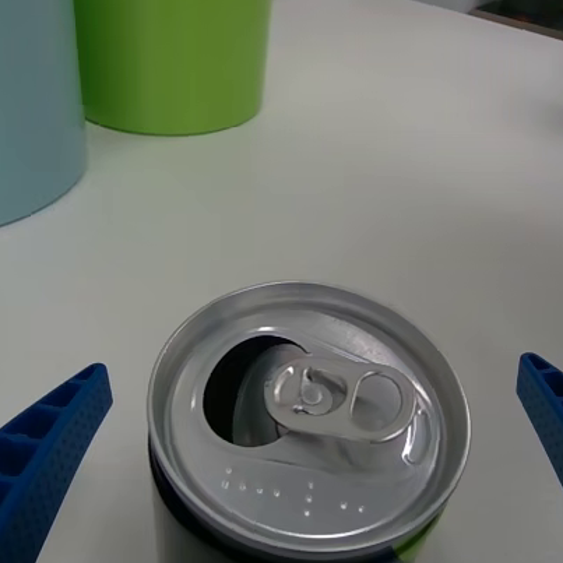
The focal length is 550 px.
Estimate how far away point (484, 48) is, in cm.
67.1
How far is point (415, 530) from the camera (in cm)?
7.6
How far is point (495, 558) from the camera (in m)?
0.169
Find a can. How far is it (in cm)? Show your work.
Pixel: (294, 470)
Edge pixels: (152, 472), (460, 472)
Size in pixels = 460 − 152 = 308 px
Actual size ≈ 4.6 cm
Depth = focal length × actual size / size in pixels = 550 × 4.6 / 308 = 8.2 cm
